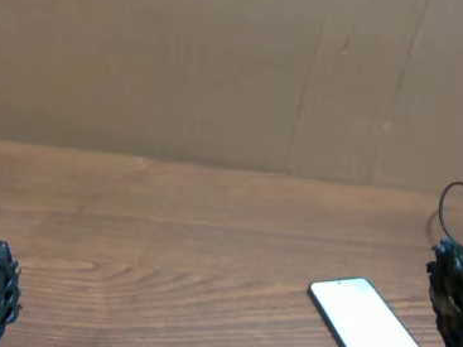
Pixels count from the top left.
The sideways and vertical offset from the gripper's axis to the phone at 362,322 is 14.8 cm right and 28.6 cm down.
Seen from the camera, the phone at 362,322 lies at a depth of 40.5 cm.
